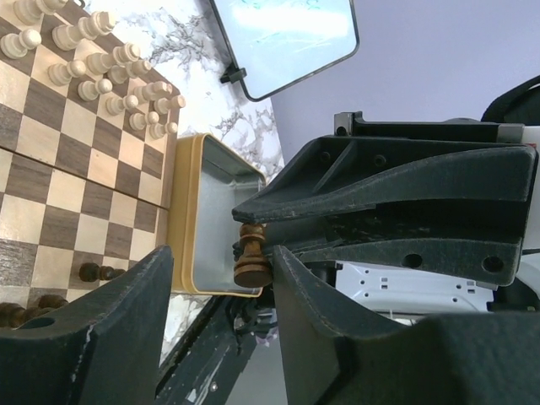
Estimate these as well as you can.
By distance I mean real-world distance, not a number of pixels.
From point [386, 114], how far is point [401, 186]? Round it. It's about 63 cm.
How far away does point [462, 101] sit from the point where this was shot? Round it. 69 cm.
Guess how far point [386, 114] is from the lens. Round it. It's 74 cm away.
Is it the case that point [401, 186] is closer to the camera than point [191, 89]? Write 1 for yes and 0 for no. 1
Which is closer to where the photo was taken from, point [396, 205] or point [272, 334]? That would be point [396, 205].
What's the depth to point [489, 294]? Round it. The depth is 48 cm.
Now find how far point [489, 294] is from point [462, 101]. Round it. 38 cm or so.
